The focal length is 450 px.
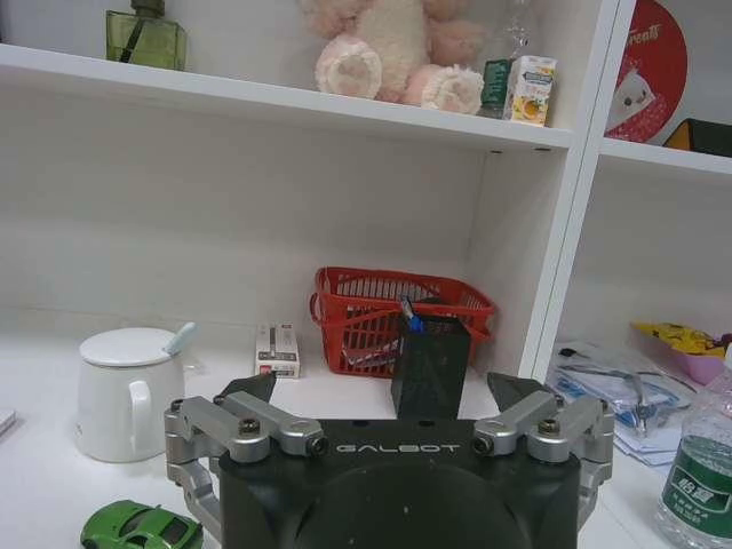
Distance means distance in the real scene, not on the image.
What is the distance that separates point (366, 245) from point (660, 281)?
0.553 m

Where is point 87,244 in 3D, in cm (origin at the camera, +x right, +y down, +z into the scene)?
(-41.7, -5.2, 67.9)

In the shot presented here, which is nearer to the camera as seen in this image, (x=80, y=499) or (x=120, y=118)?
(x=80, y=499)

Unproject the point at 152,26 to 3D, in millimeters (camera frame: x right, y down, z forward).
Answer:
(-275, -333, 585)

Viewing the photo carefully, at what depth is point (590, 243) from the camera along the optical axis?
0.782 meters

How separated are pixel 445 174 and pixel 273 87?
35.8 cm

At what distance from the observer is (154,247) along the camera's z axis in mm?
691

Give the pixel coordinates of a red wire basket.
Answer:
(395,316)

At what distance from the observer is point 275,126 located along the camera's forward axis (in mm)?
668

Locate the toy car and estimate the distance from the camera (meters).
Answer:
(141, 526), 0.297 meters

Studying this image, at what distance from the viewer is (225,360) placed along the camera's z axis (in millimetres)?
609

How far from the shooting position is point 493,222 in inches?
26.28

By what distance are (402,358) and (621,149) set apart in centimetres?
34.4

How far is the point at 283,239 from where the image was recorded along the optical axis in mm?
712

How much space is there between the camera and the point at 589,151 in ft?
1.621

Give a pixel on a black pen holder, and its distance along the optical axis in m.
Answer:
[431,363], 0.501 m

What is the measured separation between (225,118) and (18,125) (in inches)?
11.31

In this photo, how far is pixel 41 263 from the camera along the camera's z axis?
0.678 m

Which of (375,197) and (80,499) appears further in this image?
(375,197)

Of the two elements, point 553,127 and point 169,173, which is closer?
point 553,127
